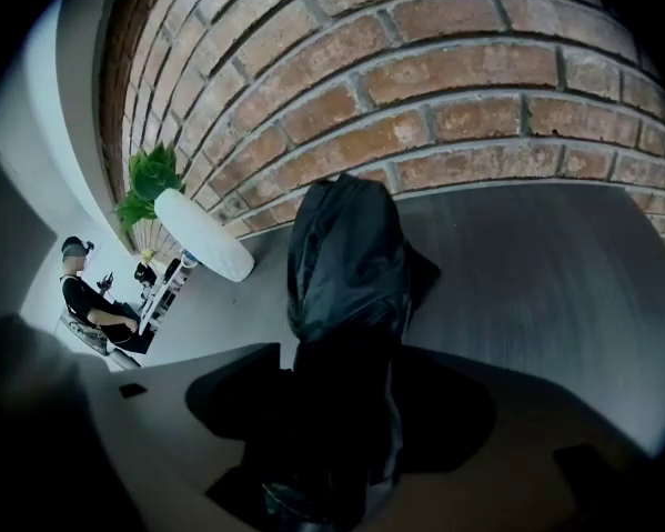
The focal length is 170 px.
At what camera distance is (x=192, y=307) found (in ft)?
1.278

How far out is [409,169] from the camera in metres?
0.199

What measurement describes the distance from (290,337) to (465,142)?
316 mm

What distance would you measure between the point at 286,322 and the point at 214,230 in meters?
0.204

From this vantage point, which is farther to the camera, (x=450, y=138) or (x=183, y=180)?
(x=183, y=180)

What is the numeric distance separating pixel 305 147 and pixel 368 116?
0.098 meters

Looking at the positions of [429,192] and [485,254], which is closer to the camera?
[485,254]

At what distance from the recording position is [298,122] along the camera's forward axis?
0.186 meters

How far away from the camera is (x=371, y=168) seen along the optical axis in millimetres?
216

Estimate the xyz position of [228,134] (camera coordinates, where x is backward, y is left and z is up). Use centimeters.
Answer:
(-21.5, 17.9, 22.5)

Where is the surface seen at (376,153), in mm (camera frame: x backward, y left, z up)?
(-197, -60, 151)

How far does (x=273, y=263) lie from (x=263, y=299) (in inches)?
2.83

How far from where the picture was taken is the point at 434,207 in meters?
0.195

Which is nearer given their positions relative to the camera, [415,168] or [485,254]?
[485,254]

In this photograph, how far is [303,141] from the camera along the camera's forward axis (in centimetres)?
20.8

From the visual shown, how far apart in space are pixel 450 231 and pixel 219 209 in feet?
1.688

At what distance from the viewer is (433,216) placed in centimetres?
18.8

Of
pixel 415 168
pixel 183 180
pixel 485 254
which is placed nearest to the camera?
pixel 485 254

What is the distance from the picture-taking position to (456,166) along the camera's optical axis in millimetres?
170

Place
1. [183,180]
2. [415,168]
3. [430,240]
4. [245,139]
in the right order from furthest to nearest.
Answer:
[183,180], [245,139], [415,168], [430,240]

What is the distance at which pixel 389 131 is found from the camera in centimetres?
16.9

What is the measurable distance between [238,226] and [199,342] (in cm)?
31.5

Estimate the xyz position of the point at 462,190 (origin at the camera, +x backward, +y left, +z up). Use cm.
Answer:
(-18.7, -18.1, 10.5)
